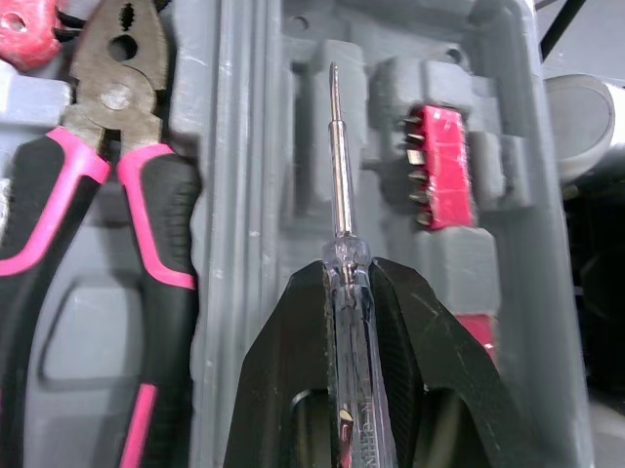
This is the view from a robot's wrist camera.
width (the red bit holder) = 0.020 m
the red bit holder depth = 0.136 m
